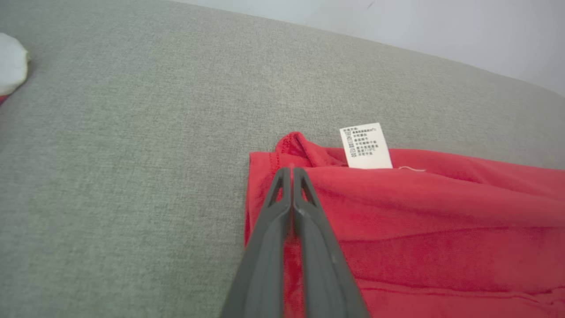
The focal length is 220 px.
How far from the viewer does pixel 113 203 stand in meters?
0.12

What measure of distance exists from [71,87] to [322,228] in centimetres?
20.3

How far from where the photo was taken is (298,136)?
155mm

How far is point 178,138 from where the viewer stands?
0.14 m

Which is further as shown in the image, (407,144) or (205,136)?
(407,144)

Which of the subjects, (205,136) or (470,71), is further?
(470,71)

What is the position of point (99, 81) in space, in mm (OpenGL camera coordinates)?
(-141, 65, -156)

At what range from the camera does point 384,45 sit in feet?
1.02

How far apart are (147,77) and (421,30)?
0.57 m

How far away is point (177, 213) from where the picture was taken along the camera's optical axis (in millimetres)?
119

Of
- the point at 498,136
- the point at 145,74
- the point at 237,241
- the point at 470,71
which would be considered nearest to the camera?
the point at 237,241

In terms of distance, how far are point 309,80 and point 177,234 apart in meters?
0.17

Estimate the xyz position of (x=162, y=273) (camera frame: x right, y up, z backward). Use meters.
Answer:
(-0.061, -0.054, -0.105)

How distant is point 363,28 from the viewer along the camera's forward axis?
1.504 ft

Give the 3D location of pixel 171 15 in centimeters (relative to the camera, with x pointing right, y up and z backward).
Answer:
(-12.6, 17.1, -23.1)

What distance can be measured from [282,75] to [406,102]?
133 mm

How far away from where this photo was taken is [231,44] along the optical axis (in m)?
0.21

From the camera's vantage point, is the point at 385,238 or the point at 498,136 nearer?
the point at 385,238

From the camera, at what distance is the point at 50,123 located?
131 mm

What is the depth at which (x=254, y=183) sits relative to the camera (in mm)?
131

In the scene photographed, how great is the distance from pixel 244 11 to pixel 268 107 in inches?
14.49

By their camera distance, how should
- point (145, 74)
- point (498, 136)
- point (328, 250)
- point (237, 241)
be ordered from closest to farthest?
point (328, 250) → point (237, 241) → point (145, 74) → point (498, 136)

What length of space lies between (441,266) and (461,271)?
0.01m
